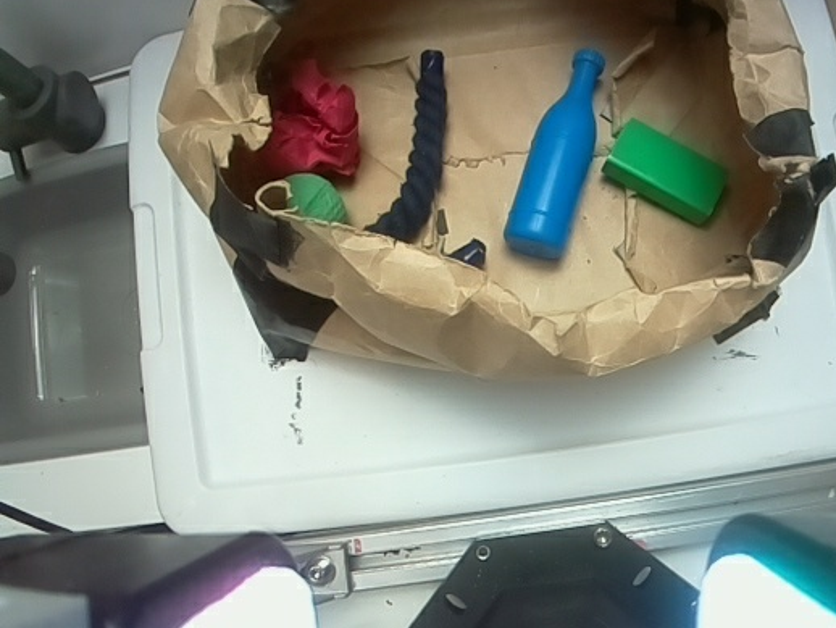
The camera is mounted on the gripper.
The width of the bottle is 0.032m.
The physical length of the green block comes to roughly 0.062m.
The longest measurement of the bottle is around 0.114m.
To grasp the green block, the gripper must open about 0.033m.
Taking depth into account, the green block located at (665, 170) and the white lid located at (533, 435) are 0.153m apart.
